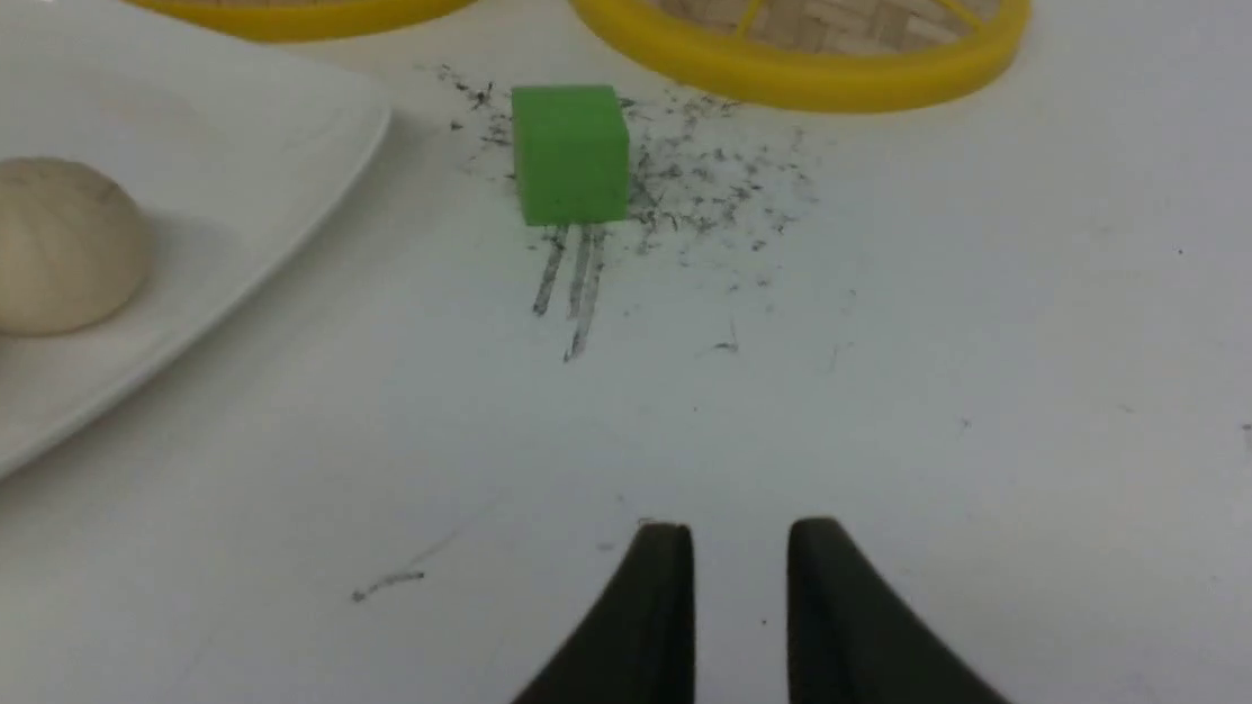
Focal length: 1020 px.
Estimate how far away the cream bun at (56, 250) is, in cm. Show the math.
Physical span ≈ 4.7 cm
Edges: (56, 158), (56, 335)
Span in pixels = 335 - 158 = 177 px
Depth = focal length × physical span / span in pixels = 1020 × 4.7 / 177 = 27.1 cm
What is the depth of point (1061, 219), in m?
0.376
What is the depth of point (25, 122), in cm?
34.9
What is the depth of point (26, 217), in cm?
25.7
